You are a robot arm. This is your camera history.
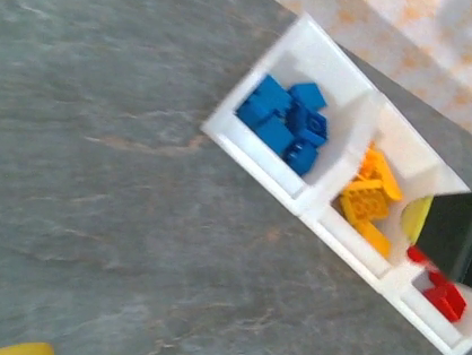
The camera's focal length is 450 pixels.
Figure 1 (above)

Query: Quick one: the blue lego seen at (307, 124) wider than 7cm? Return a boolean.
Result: false
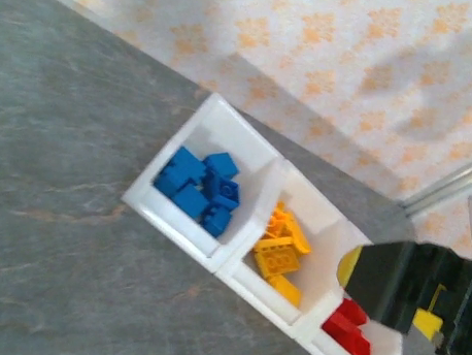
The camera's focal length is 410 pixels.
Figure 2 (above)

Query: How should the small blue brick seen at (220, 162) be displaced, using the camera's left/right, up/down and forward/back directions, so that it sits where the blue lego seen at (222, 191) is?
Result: right 0.3cm, down 3.9cm, back 3.4cm
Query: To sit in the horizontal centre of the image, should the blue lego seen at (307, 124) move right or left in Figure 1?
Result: left
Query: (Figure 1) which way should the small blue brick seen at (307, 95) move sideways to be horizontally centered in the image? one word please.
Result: left
